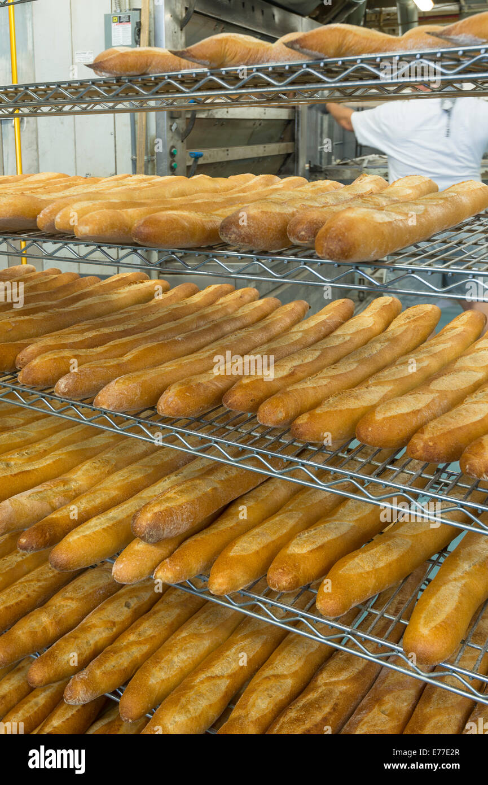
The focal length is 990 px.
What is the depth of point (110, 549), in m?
1.69
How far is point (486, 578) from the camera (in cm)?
155.5
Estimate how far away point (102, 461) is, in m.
1.85
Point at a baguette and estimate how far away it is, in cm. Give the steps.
Position in the image: (132, 344)
Endpoints: (21, 382), (256, 297)
Size in the image = sqrt((256 - 21)**2 + (382 - 297)**2) = 250 px
True size ~ 46.9 cm
Depth = focal length * true size / size in the image = 990 * 46.9 / 250 = 185.7 cm
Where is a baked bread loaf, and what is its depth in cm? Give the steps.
Position in the image: (311, 362)
Endpoints: (237, 410), (399, 301)
Size in the image = sqrt((399 - 237)**2 + (410 - 301)**2) = 195 px
True size ~ 34.5 cm
Depth = focal length * true size / size in the image = 990 * 34.5 / 195 = 175.2 cm
